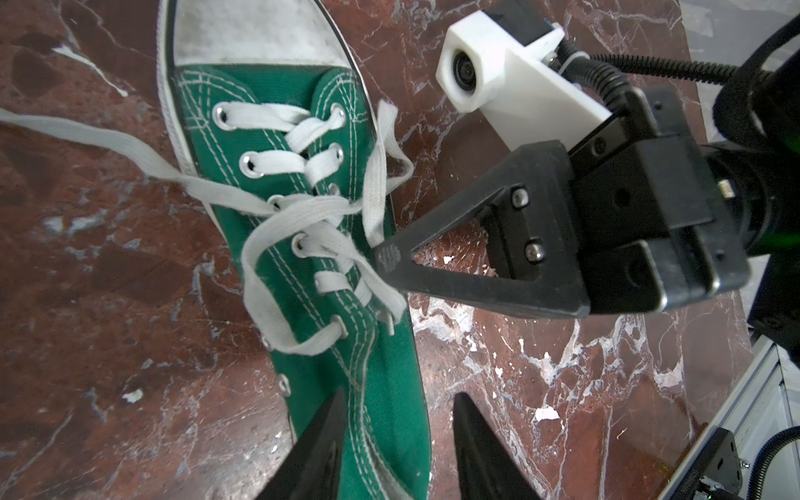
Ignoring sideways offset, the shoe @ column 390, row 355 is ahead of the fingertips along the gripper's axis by 0.037 meters.
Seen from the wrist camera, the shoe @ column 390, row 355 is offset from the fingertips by 0.003 meters to the left.
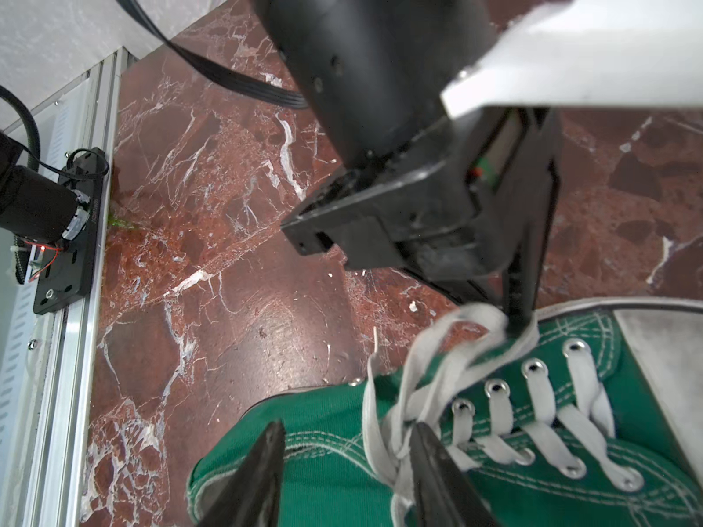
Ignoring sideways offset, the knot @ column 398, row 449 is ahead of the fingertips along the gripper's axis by 0.014 meters.
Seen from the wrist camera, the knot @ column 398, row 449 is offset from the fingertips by 0.023 meters to the right.
